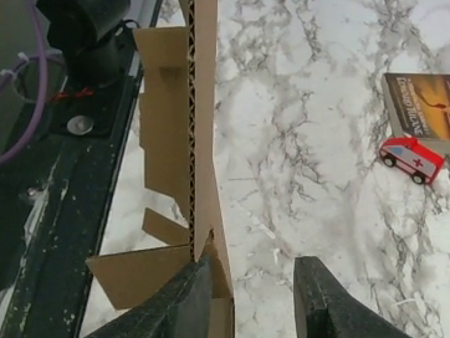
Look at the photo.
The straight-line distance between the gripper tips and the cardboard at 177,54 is 20.5 cm.
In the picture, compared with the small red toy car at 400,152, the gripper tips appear lower.
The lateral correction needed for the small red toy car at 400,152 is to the right.
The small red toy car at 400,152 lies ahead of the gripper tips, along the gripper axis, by 31.0 cm.
